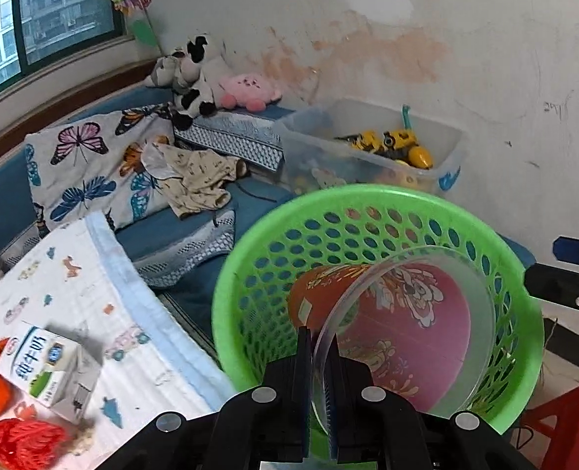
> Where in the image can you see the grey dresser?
Grey dresser not found.
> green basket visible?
Yes.
